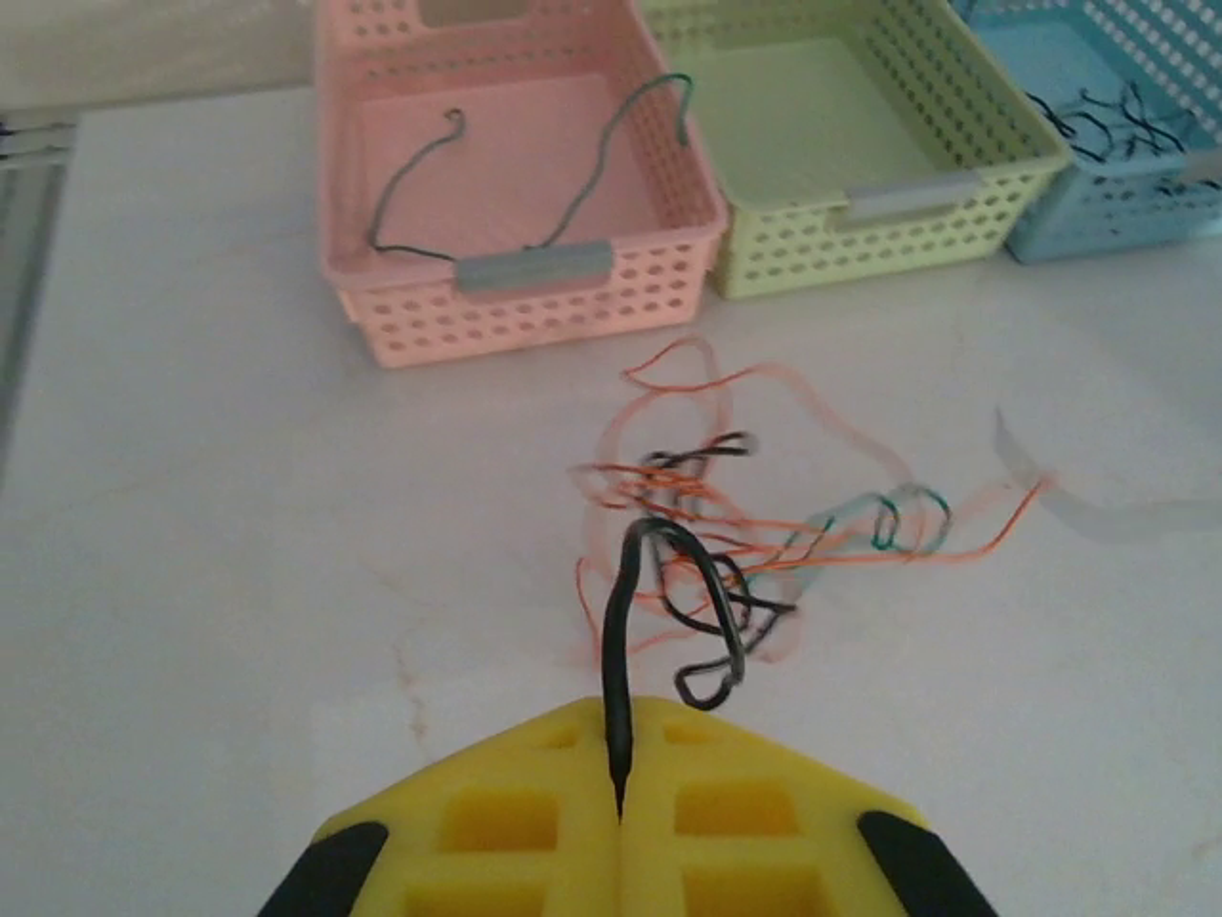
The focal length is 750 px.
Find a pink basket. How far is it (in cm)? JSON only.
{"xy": [537, 81], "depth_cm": 58.0}
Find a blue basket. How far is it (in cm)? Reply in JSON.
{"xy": [1142, 180], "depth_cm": 43.5}
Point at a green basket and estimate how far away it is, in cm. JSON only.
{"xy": [875, 148], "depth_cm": 54.8}
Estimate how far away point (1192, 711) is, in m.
0.34
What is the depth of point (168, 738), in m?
0.33
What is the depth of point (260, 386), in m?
0.43
